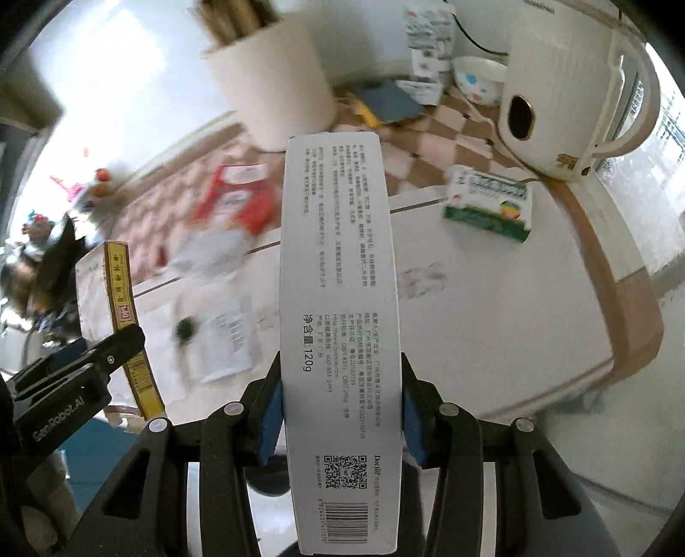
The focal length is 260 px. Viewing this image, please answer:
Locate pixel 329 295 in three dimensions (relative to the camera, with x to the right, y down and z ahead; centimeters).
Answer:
(-0.4, 0.1, 10.2)

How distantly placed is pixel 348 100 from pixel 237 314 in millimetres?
384

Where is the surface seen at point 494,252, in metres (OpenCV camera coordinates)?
(0.145, -0.037, 0.216)

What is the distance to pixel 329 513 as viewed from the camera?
85mm

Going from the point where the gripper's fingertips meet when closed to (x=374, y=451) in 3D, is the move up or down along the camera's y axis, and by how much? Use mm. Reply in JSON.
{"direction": "down", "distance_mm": 27}

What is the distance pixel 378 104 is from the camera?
314 millimetres

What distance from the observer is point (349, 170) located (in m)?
0.111

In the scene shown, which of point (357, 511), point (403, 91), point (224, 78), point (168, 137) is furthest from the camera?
point (168, 137)

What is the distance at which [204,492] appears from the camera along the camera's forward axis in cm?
4.2

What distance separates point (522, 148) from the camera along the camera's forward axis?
0.221 m

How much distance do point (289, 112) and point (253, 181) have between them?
0.117 meters

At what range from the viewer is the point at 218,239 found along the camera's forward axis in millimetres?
312

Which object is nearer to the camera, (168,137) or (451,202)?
(451,202)

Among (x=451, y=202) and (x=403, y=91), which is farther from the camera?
(x=403, y=91)

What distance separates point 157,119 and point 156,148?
0.267ft

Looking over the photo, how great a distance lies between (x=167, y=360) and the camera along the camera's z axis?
0.269 meters

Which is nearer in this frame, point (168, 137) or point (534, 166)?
point (534, 166)

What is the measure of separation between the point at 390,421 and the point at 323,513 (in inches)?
2.12

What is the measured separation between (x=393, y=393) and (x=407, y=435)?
18mm

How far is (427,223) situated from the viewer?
247 mm

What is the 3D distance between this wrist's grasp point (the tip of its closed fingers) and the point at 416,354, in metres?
0.096

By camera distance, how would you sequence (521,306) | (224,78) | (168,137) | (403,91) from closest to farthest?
(521,306)
(224,78)
(403,91)
(168,137)

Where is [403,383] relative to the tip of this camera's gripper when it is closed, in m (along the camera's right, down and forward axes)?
(0.023, -0.001, -0.035)

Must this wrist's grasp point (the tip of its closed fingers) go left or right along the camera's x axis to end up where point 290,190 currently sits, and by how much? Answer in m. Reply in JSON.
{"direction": "left", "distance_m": 0.023}

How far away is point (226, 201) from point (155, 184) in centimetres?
30.3

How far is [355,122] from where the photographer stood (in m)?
0.342

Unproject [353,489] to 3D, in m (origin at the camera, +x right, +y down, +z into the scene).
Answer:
(0.006, 0.082, 0.087)
